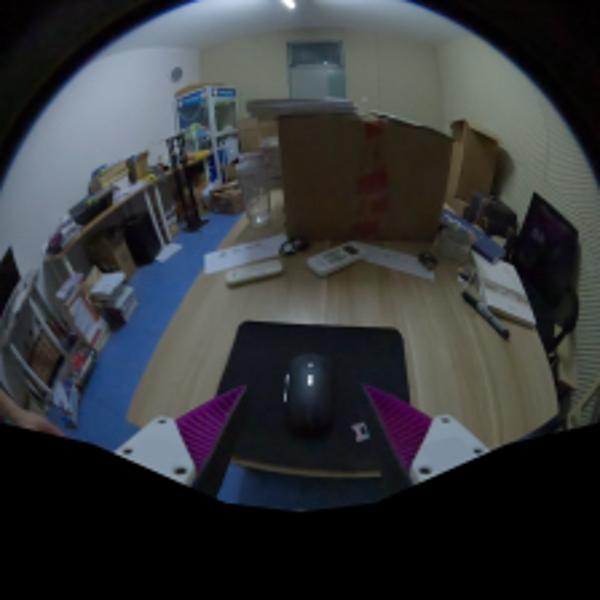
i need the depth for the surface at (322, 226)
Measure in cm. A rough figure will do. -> 54 cm
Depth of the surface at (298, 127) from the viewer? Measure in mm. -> 377 mm
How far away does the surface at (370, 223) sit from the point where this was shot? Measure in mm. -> 527 mm
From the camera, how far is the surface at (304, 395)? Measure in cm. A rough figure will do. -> 25 cm
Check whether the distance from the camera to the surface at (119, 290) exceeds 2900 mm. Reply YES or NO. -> NO
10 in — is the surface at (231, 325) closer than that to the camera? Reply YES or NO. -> NO
